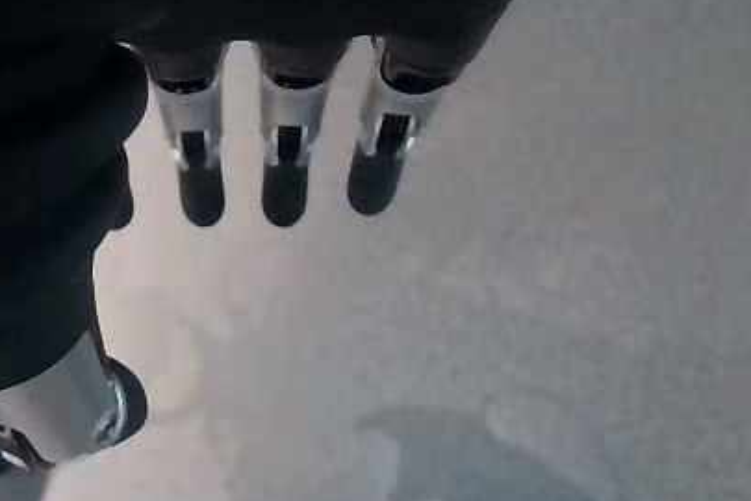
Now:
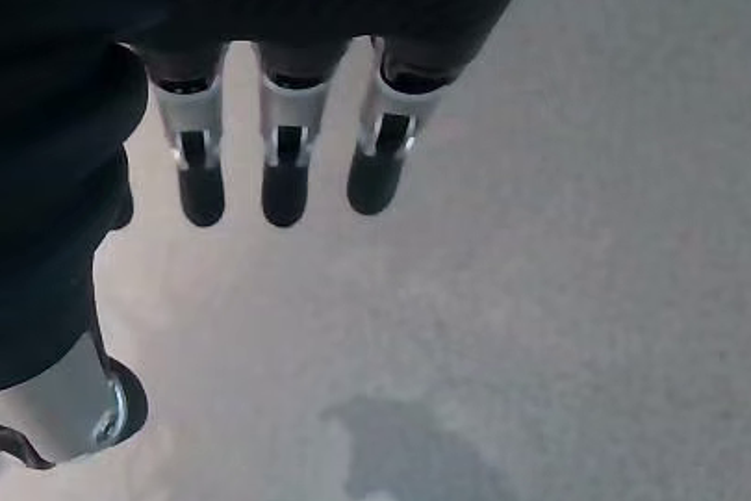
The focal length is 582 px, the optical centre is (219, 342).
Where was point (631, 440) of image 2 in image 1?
[700, 390]
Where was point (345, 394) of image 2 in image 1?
[400, 364]
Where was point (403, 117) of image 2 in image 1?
on the gripper
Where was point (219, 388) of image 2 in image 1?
[274, 367]
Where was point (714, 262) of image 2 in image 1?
out of view
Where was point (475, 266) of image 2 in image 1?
[525, 229]
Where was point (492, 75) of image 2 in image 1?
[529, 40]
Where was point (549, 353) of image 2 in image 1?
[608, 309]
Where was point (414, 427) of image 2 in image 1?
[472, 392]
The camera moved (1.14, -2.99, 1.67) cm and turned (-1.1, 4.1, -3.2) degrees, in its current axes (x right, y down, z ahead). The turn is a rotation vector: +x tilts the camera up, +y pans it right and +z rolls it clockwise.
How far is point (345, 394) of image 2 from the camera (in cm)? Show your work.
In image 1: (400, 364)
Lens distortion: small
Corrected for the turn = (400, 364) rotated by (1.1, -4.1, 3.2) degrees = (354, 361)
Parallax in y = 361 - 394 = -33 px
Pixels from centre = 361 - 342 = 19 px
Depth = (focal length * move down - pixels from centre * move ahead) / parallax = (582 * (-2.99) - 19 * 1.67) / (-33) = (-1740.18 - 31.73) / (-33) = -1771.91 / (-33) = 53.7 cm
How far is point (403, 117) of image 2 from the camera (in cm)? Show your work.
In image 1: it moves with the camera, so can't triangulate
Depth by eye ≈ 13.2 cm
